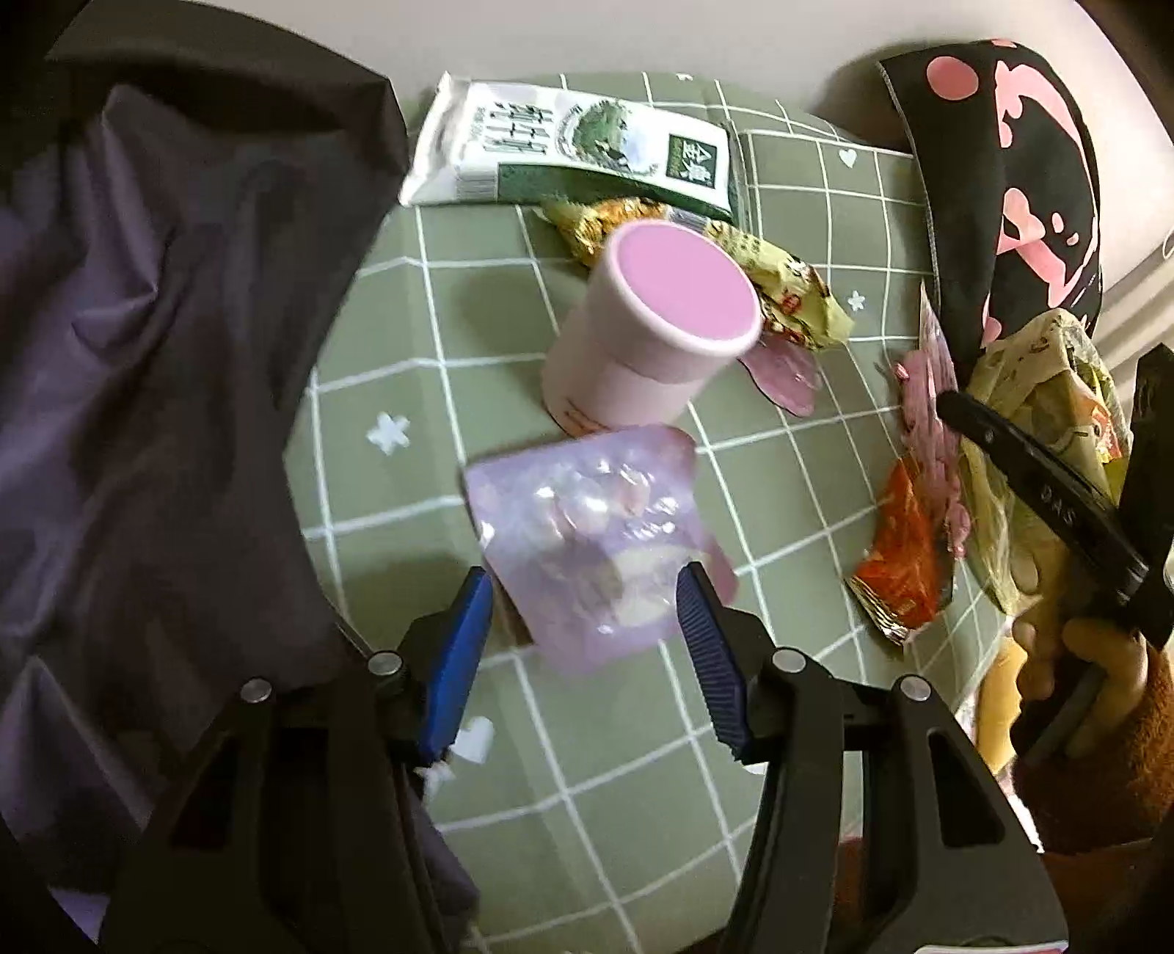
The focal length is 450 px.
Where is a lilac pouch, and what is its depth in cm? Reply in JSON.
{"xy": [588, 514], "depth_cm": 15.0}
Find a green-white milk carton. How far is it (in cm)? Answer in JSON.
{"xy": [580, 147], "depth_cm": 17.0}
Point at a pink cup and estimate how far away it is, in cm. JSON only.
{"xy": [661, 331], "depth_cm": 10.6}
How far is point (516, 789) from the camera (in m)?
0.113
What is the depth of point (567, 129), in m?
0.167
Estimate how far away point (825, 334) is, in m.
0.183
